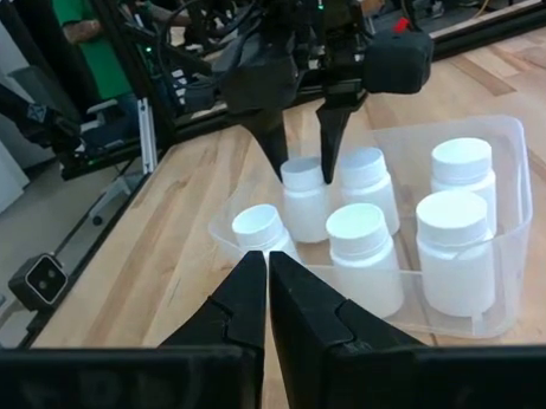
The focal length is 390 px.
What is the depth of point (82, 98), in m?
3.616
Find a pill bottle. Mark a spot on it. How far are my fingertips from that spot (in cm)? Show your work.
Where the fingertips would meet: pixel (273, 271), depth: about 10.9 cm
Pill bottle: pixel (364, 174), depth: about 29.5 cm
Ahead = object depth - fingertip depth = 29.5 - 10.9 = 18.6 cm
Right of the fingertips: about 8.7 cm
Down from the fingertips: about -4.3 cm
Distance = sqrt(ahead^2 + right^2 + down^2) = sqrt(18.6^2 + 8.7^2 + (-4.3)^2) = 21.0 cm
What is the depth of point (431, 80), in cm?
57.4
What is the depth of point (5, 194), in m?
4.052
